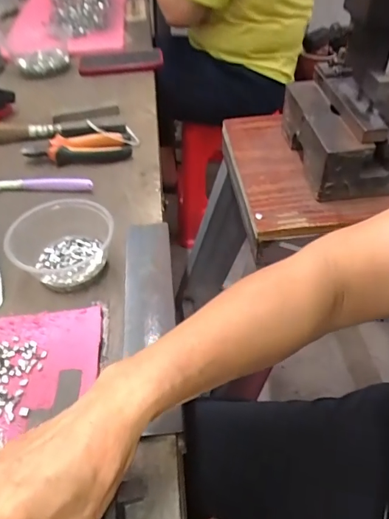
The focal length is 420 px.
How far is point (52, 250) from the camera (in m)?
0.427
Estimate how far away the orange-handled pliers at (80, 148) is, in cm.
61.3
